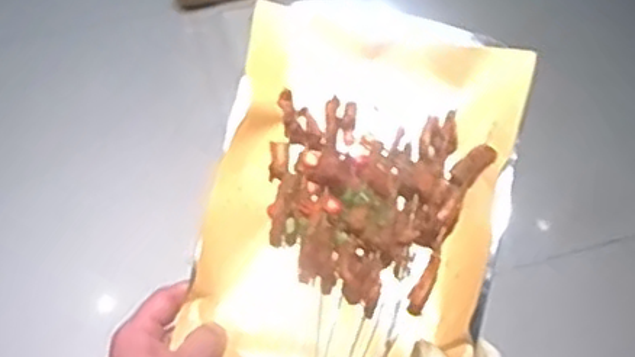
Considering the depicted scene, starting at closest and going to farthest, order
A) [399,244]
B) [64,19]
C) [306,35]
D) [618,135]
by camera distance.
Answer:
[399,244], [306,35], [618,135], [64,19]

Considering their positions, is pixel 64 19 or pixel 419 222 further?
pixel 64 19

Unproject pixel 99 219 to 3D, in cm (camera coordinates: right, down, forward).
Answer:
(-51.6, 10.0, 203.4)

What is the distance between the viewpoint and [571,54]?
1917mm

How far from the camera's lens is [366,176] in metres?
0.569

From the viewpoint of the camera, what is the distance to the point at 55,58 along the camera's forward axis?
2.184 m

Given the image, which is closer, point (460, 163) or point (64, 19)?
point (460, 163)

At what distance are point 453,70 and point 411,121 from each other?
1.79 inches

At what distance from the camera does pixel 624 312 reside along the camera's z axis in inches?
65.75

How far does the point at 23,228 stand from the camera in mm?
2056

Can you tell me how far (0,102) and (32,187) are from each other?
0.245 meters

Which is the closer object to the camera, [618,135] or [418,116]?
[418,116]

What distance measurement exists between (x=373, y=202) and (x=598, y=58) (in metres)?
1.487

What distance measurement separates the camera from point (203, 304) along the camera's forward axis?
0.551m

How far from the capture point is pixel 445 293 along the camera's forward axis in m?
0.547

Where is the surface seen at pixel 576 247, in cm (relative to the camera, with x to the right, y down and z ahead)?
(53.7, 14.3, 174.5)

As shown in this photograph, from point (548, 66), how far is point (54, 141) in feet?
3.942

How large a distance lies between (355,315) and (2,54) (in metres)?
1.893

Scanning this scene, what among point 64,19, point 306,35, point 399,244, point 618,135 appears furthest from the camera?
point 64,19

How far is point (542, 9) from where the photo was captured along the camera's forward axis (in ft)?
6.582

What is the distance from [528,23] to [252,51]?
1.505 m

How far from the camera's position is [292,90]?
0.594m

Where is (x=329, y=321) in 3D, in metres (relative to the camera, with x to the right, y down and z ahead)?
(0.008, 0.093, 0.551)
